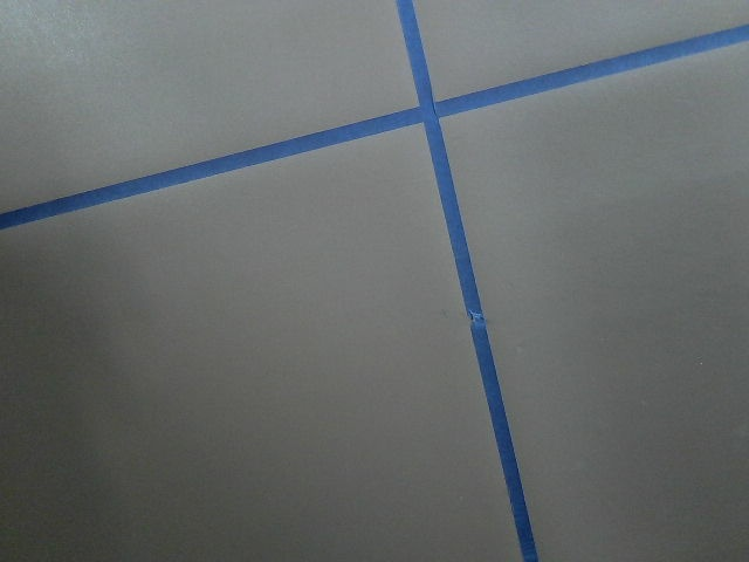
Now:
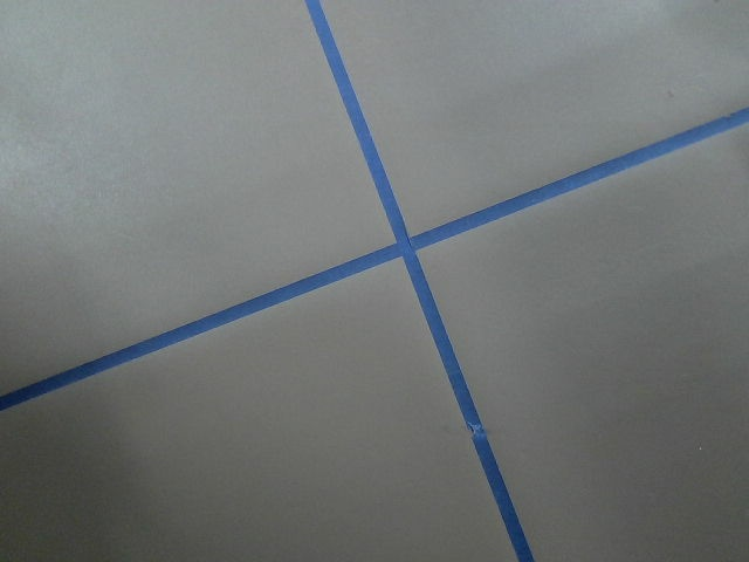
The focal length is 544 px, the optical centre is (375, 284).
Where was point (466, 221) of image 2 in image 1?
[499, 92]
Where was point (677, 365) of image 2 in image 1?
[694, 276]
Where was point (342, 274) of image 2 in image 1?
[354, 134]
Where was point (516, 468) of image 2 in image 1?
[511, 362]
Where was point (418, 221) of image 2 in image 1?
[446, 85]
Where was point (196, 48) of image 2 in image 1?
out of view
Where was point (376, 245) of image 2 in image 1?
[396, 106]
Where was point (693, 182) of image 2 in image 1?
out of view
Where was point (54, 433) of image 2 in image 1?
[19, 271]
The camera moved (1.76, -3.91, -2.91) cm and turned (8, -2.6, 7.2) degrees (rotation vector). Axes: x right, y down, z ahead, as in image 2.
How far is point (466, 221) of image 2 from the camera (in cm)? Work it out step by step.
In image 1: (499, 92)
Lens distortion: small
Corrected for the turn = (499, 92) rotated by (-8, 2.6, -7.2) degrees = (500, 157)
Shift in y = 157 - 221 = -64 px
Pixels from centre = 157 - 284 = -127 px
Depth = (focal length * move down - pixels from centre * move ahead) / shift = (544 * (-3.91) - (-127) * (-2.91)) / (-64) = (-2127.04 - 369.57) / (-64) = -2496.61 / (-64) = 39.0 cm
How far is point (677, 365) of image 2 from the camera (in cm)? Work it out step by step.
In image 1: (694, 276)
Lens distortion: small
Corrected for the turn = (694, 276) rotated by (-8, 2.6, -7.2) degrees = (730, 310)
Shift in y = 310 - 365 = -55 px
Pixels from centre = 310 - 284 = 26 px
Depth = (focal length * move down - pixels from centre * move ahead) / shift = (544 * (-3.91) - 26 * (-2.91)) / (-55) = (-2127.04 - (-75.66)) / (-55) = -2051.38 / (-55) = 37.3 cm
